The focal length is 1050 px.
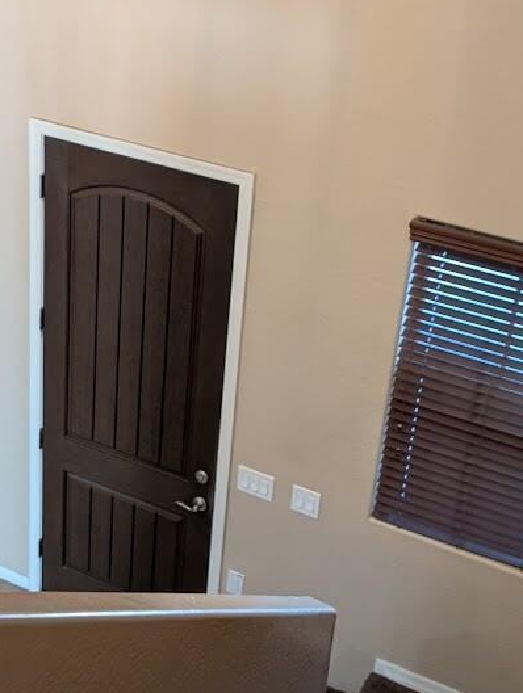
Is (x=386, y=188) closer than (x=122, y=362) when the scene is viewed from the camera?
Yes

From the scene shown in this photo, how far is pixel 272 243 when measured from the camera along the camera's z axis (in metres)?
4.00

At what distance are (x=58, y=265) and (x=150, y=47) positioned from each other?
1.12 metres

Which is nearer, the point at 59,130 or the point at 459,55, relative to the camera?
the point at 459,55

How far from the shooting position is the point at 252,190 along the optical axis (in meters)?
3.95

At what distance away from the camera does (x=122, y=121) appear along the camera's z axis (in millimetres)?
4109

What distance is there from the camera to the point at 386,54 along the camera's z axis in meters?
3.51

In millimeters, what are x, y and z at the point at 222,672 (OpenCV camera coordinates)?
(-68, 566, 1872)

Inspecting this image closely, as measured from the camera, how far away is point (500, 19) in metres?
3.30

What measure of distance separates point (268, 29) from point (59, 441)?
88.4 inches

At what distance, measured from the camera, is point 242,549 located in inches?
182

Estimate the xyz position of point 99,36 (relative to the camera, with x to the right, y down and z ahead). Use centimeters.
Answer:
(-63, -120, 399)

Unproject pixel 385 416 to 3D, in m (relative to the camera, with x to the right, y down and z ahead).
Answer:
(0.47, 0.27, 4.05)

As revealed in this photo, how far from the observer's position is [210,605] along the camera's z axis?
180 centimetres

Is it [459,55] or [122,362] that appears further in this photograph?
[122,362]

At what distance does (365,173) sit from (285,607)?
2.03 meters

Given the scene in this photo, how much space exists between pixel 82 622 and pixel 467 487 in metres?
2.77

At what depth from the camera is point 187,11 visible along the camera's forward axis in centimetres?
379

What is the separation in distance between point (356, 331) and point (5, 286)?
1.72 meters

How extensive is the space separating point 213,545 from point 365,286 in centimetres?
148

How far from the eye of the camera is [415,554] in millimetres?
4206
